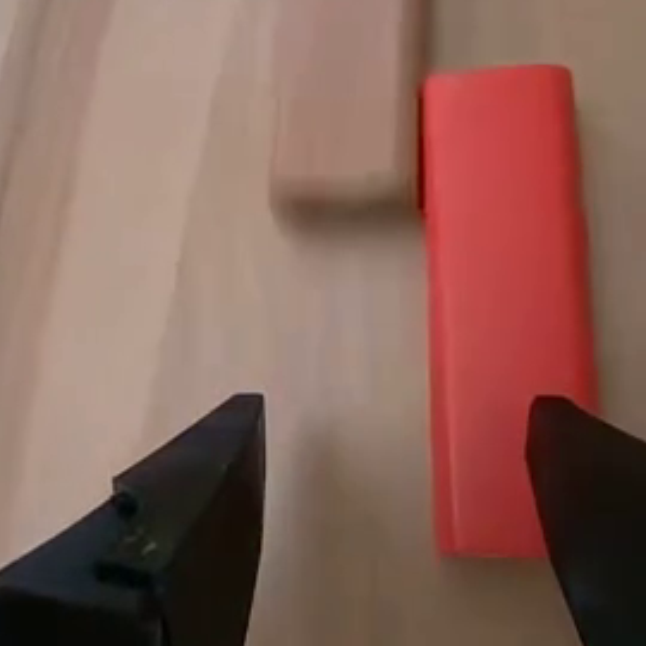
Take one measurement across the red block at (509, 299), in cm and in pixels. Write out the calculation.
Real size ≈ 7.5 cm
Edge pixels: (501, 65), (519, 555)
Apparent size = √((519 - 501)² + (555 - 65)²) = 490 px
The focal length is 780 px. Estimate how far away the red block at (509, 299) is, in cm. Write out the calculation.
Depth = focal length · real size / apparent size = 780 · 7.5 / 490 = 11.9 cm
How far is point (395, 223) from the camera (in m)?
0.14
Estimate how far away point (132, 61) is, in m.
0.15
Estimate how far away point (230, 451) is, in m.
0.09
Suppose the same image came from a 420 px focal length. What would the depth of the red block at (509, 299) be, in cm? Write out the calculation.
Depth = focal length · real size / apparent size = 420 · 7.5 / 490 = 6.4 cm
